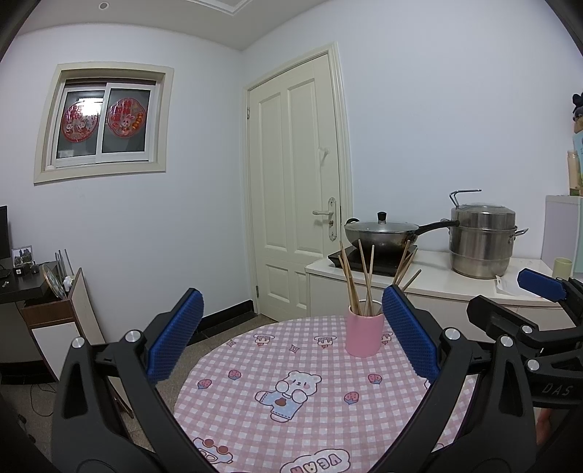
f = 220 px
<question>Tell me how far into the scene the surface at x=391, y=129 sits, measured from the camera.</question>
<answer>approx. 101.3 cm</answer>
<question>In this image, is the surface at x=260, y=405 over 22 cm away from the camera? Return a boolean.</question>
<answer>true</answer>
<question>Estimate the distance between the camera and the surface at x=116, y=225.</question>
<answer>approx. 114.7 cm</answer>
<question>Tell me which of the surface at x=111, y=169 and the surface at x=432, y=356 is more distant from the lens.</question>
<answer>the surface at x=111, y=169</answer>
